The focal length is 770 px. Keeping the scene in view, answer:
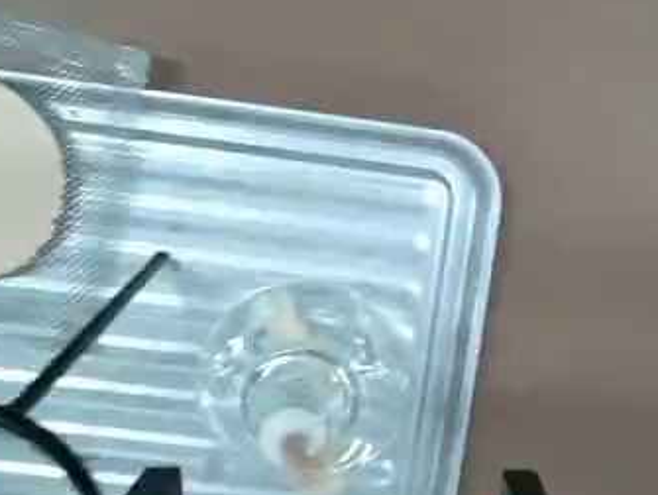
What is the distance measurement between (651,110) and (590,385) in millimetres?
121

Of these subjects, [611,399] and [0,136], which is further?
[611,399]

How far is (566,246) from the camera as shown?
0.320 meters

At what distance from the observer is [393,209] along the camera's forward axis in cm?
31.7

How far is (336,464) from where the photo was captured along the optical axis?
1.082 feet

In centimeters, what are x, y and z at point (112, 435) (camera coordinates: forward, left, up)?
(33.0, 9.1, -8.0)

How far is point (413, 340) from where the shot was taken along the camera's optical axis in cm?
32.3

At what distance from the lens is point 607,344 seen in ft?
1.065

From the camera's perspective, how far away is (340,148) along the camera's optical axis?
312mm

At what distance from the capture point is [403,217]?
0.317 metres

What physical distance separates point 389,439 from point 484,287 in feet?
0.256

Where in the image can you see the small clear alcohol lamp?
[289,399]

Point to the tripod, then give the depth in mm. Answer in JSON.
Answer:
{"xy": [85, 334], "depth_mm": 325}

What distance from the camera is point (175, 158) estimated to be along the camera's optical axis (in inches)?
12.43

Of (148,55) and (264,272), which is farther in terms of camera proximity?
(264,272)

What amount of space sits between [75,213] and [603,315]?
226 mm

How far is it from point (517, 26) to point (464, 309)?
119 mm

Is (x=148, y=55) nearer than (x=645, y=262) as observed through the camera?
Yes

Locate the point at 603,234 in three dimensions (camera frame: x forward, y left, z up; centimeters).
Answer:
(31.9, -11.8, 0.5)
